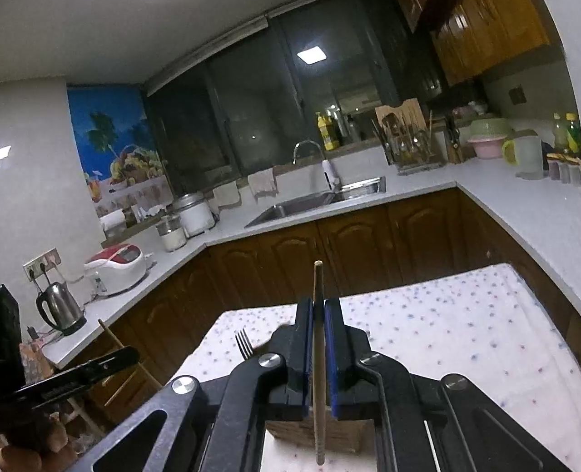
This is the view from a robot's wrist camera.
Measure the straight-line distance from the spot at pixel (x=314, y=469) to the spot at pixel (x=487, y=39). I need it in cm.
136.2 centimetres
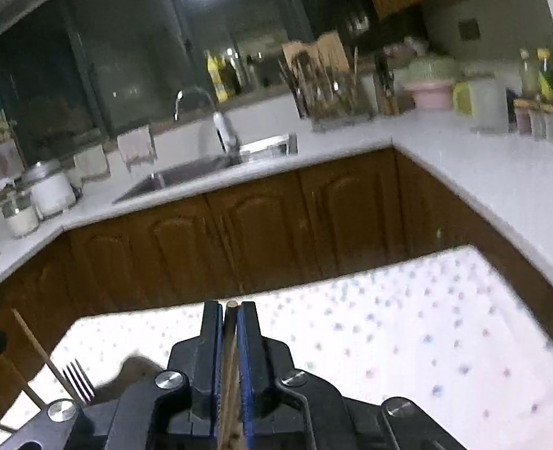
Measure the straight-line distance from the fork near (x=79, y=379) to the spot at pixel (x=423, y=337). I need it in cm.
38.2 centimetres
